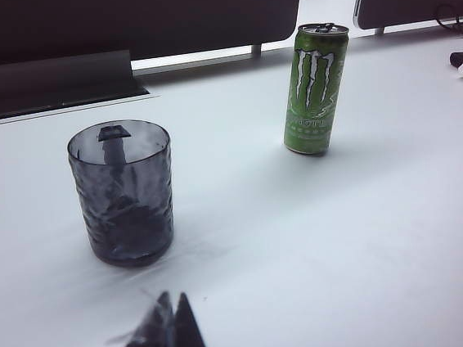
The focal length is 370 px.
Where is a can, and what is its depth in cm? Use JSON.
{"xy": [320, 45], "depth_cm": 39.1}
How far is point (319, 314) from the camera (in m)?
0.264
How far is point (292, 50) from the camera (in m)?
0.882
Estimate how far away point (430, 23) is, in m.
1.127
